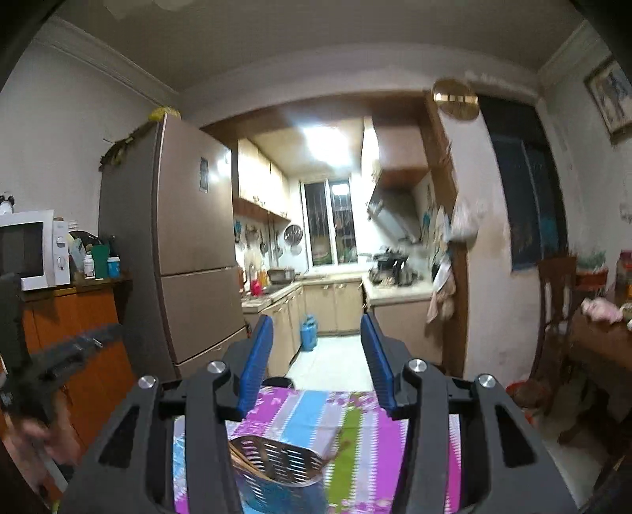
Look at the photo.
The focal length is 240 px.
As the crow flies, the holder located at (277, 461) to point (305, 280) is one hundred fourteen inches.
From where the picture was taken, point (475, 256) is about forty-seven inches away.
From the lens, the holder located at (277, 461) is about eleven inches away.
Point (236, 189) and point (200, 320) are fifty inches apart.
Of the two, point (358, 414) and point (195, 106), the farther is point (195, 106).
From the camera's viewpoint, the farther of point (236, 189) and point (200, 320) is point (236, 189).
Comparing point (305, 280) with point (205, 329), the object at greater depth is point (305, 280).
